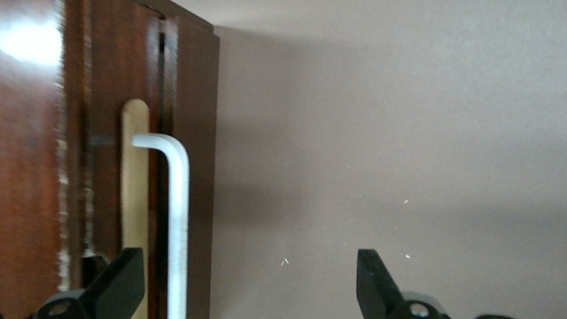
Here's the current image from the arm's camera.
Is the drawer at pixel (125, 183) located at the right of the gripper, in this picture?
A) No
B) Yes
A

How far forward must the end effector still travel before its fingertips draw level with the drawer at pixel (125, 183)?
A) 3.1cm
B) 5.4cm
B

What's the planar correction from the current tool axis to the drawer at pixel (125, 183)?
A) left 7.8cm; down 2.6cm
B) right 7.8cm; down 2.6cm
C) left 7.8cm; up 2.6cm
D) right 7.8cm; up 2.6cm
C

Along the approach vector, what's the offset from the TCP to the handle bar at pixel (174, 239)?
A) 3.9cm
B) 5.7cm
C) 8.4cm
B

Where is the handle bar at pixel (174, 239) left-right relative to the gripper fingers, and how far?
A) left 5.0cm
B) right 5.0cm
A

